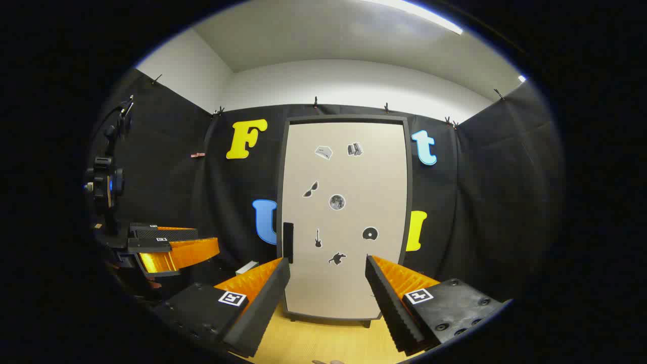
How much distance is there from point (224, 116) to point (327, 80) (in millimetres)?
992

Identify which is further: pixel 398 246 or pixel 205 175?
pixel 205 175

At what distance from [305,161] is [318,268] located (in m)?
0.367

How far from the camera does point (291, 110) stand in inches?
40.80

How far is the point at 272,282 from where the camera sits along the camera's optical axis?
0.319ft

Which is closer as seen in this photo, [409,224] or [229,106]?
[409,224]

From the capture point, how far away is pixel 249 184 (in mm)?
991

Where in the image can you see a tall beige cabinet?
(346, 217)

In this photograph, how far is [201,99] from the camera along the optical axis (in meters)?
0.979

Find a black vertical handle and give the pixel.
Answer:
[288, 241]

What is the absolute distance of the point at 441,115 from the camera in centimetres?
108.0

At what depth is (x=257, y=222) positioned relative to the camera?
958mm

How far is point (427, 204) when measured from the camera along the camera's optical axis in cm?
105.5

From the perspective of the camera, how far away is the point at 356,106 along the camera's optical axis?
1.024 m

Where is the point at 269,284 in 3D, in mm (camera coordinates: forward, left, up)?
(93, 40, -82)

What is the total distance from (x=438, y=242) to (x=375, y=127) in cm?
100.4

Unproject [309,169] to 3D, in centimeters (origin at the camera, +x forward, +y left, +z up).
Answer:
(46.7, 4.4, 5.6)

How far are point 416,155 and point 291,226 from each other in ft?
3.663

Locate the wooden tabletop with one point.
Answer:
(323, 341)

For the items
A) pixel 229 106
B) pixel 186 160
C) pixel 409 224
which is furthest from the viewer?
pixel 229 106
